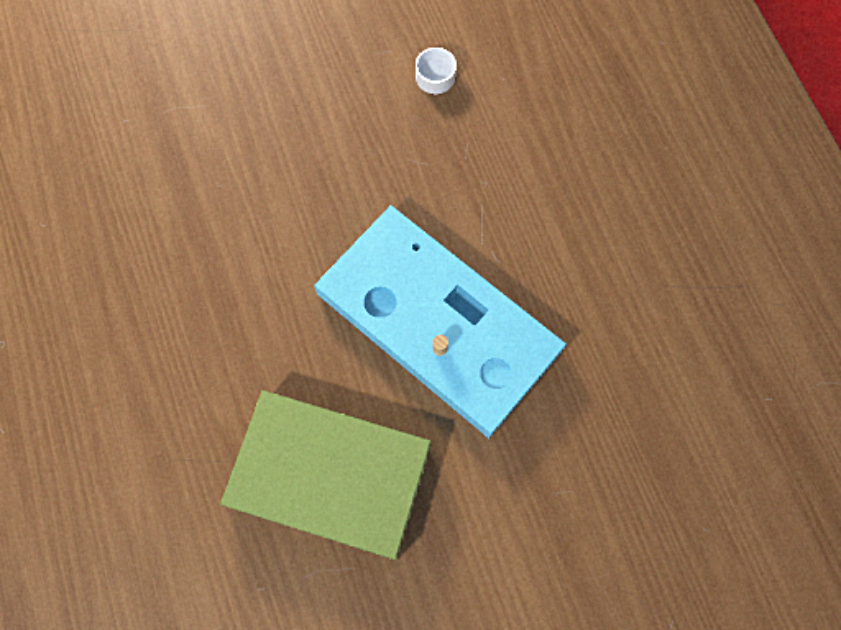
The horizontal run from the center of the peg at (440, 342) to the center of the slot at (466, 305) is 37 mm.
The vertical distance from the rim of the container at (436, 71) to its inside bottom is 14 mm.
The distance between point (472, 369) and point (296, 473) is 138 mm.
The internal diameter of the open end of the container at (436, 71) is 29 mm.
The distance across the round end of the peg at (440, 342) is 11 mm.
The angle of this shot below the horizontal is 72 deg.
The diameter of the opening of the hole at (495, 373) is 22 mm.
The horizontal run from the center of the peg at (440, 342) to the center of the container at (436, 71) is 234 mm.
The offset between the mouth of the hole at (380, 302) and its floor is 9 mm.
